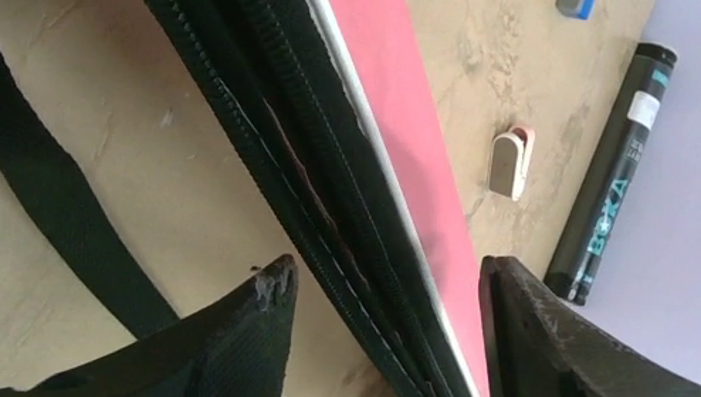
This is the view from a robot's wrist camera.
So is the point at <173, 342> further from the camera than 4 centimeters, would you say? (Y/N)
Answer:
Y
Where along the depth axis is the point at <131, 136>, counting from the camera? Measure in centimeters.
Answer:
24.5
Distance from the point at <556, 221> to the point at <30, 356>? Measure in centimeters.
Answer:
67.1
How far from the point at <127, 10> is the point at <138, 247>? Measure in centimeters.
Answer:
9.7
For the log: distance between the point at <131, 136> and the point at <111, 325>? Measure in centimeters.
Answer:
8.2
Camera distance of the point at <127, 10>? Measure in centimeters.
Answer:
22.4
